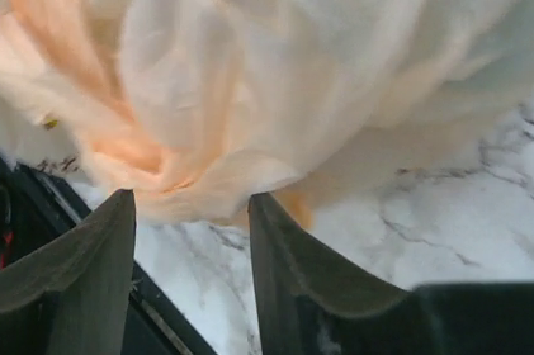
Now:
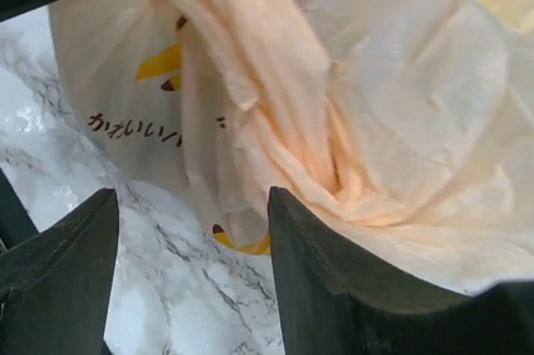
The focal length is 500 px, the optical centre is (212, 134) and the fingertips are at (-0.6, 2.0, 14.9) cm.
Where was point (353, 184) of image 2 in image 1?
[165, 155]
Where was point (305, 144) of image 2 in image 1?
[114, 142]
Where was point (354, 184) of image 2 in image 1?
[166, 155]
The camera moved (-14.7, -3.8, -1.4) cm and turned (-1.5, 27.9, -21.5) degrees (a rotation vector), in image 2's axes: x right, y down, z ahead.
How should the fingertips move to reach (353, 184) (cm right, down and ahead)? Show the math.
Same point in image 1: (165, 155)
Lens distortion: small
Corrected for the turn = (165, 155) rotated by (1.5, -27.9, 21.5) degrees = (-112, 71)
Parallax in x = -112 - 353 = -465 px
Pixels from centre = -112 - 212 = -324 px
Depth = (focal length * move right - pixels from centre * move ahead) / parallax = (500 * (-14.7) - (-324) * (-1.4)) / (-465) = (-7350 - 453.6) / (-465) = -7803.6 / (-465) = 16.8 cm
Right of the camera = (x - centre x) * depth / focal length = (353 - 212) * 16.8 / 500 = 4.7 cm
Down from the camera = (y - centre y) * depth / focal length = (184 - 134) * 16.8 / 500 = 1.7 cm
From the fingertips = (right, down, depth) - fingertips = (4.7, 1.7, 16.8) - (-0.6, 2.0, 14.9) = (5.3, -0.3, 1.9) cm
Would closing now pinch that exact spot? no
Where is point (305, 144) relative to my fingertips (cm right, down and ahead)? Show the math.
Same point in image 1: (114, 142)
Lens distortion: small
Corrected for the turn = (114, 142) rotated by (1.5, -27.9, 21.5) degrees = (-177, 29)
Parallax in x = -177 - 305 = -482 px
Pixels from centre = -177 - 212 = -389 px
Depth = (focal length * move right - pixels from centre * move ahead) / parallax = (500 * (-14.7) - (-389) * (-1.4)) / (-482) = (-7350 - 544.6) / (-482) = -7894.6 / (-482) = 16.4 cm
Right of the camera = (x - centre x) * depth / focal length = (305 - 212) * 16.4 / 500 = 3.1 cm
Down from the camera = (y - centre y) * depth / focal length = (144 - 134) * 16.4 / 500 = 0.3 cm
From the fingertips = (right, down, depth) - fingertips = (3.1, 0.3, 16.4) - (-0.6, 2.0, 14.9) = (3.7, -1.7, 1.5) cm
Would closing now pinch that exact spot? no
